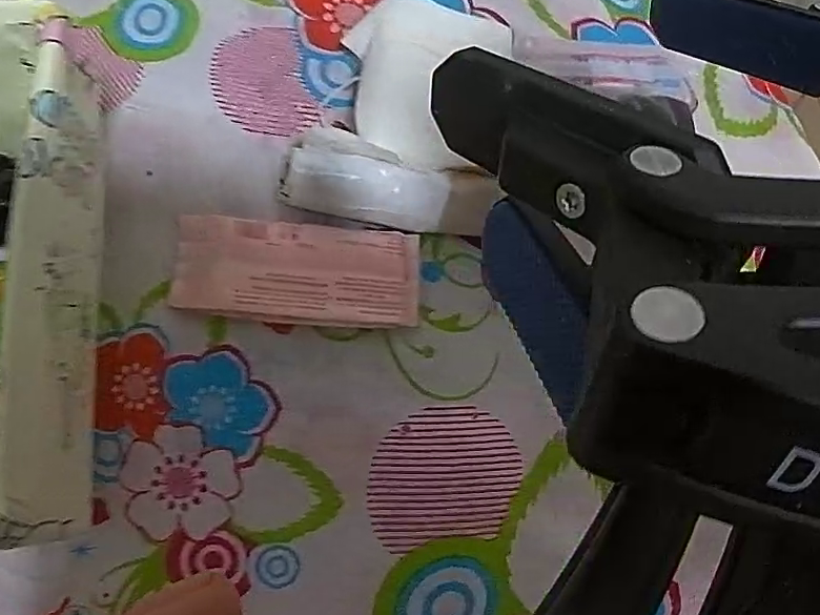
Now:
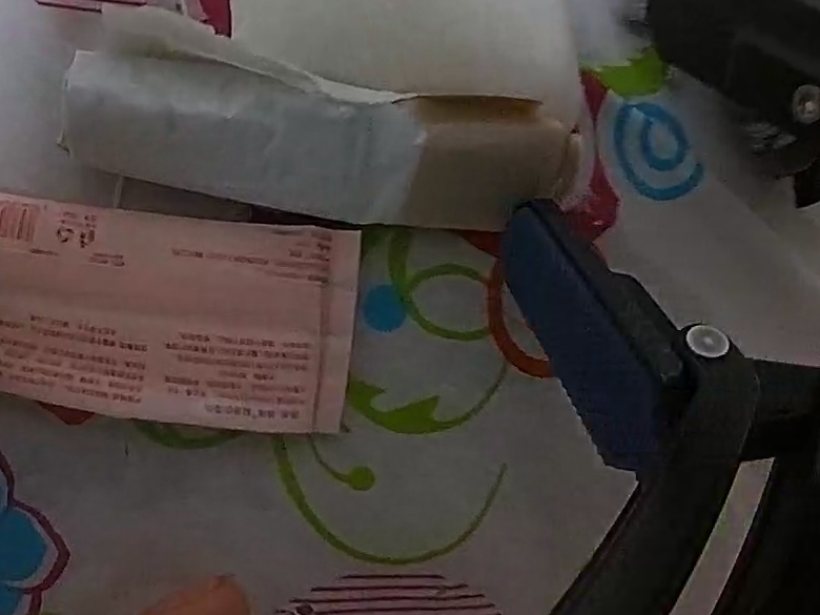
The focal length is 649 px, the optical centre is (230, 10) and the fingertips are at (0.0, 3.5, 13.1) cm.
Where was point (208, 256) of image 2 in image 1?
[353, 243]
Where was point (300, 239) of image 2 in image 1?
[392, 237]
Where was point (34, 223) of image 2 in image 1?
[266, 231]
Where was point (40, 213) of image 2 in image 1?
[268, 227]
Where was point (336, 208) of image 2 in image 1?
[409, 224]
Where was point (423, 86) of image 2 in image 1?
[451, 165]
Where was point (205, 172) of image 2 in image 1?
[352, 206]
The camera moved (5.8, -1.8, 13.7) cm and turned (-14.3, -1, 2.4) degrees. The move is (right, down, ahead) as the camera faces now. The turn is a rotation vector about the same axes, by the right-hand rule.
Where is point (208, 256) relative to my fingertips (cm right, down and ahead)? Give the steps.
Same point in image 1: (353, 243)
Lens distortion: small
Without the rotation = (353, 243) rotated by (14.3, 1, -2.4) degrees = (364, 67)
Parallax in y = 67 - 256 = -189 px
Pixels from centre = 67 - 10 = 57 px
Depth = (focal length · move down - pixels from centre · move ahead) / parallax = (649 · (-1.8) - 57 · 13.7) / (-189) = (-1168.2 - 780.9) / (-189) = -1949.1 / (-189) = 10.3 cm
Right of the camera ≈ -0.4 cm
Down from the camera ≈ 4.1 cm
From the fingertips = (right, down, depth) - fingertips = (-0.4, 4.1, 10.3) - (0.0, 3.5, 13.1) = (-0.4, 0.6, -2.8) cm
Would closing now pinch that exact spot? maybe
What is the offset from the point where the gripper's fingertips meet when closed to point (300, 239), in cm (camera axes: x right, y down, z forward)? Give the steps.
Same point in image 1: (392, 237)
Lens distortion: too large to triangulate
Depth ≈ 11.5 cm
Right of the camera ≈ 1.3 cm
Down from the camera ≈ 4.2 cm
From the fingertips = (right, down, depth) - fingertips = (1.3, 4.2, 11.5) - (0.0, 3.5, 13.1) = (1.3, 0.7, -1.6) cm
Would closing now pinch that exact spot? yes
